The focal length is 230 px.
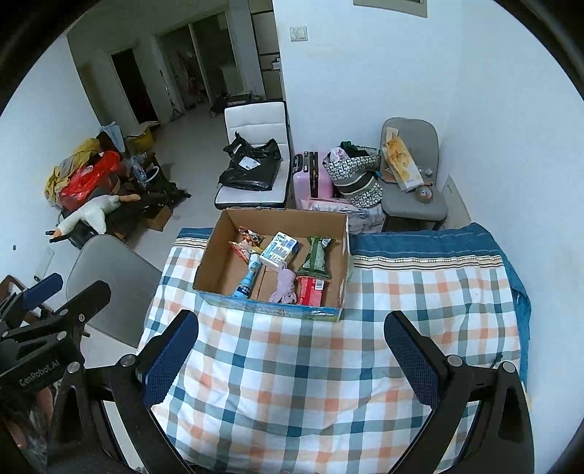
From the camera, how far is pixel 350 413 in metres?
0.372

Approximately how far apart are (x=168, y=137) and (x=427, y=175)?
401.5 cm

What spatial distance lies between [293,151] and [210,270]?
1.206 metres

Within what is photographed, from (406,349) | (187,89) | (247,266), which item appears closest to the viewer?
(406,349)

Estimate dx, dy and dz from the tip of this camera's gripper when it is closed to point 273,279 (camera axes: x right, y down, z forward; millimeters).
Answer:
(-48, 63, 505)

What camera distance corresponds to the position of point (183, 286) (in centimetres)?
61.1

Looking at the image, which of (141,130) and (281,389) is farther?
(141,130)

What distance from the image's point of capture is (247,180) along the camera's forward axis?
4.418ft

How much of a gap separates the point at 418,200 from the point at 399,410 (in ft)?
3.756

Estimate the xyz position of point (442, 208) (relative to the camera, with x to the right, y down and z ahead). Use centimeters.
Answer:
(92.0, -21.4, 112.2)

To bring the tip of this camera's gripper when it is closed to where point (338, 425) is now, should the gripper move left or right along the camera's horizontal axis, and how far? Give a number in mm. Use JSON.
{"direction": "right", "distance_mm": 103}

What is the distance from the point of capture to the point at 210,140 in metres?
2.943

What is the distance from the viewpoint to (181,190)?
2134 mm

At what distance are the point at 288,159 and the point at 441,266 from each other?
1.258 m

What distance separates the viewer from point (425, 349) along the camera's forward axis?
0.244ft

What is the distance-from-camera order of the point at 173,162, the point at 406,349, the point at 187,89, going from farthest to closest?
1. the point at 187,89
2. the point at 173,162
3. the point at 406,349

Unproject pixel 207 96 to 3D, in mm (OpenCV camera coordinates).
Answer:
(-1680, -3015, 3663)

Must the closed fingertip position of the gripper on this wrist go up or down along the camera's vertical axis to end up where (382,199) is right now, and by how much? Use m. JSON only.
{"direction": "up", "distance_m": 0.288}

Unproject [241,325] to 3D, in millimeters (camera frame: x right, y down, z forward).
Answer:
(-122, 203, 529)

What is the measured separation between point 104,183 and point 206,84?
10.348ft

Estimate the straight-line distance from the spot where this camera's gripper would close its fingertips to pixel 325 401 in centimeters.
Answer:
41.4

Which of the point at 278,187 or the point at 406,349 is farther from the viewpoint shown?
the point at 278,187

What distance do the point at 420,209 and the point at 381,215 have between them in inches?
9.89

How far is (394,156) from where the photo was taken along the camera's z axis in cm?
116.0

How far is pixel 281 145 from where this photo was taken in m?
1.437

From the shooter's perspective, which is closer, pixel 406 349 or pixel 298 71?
pixel 406 349

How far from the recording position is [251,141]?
4.707 feet
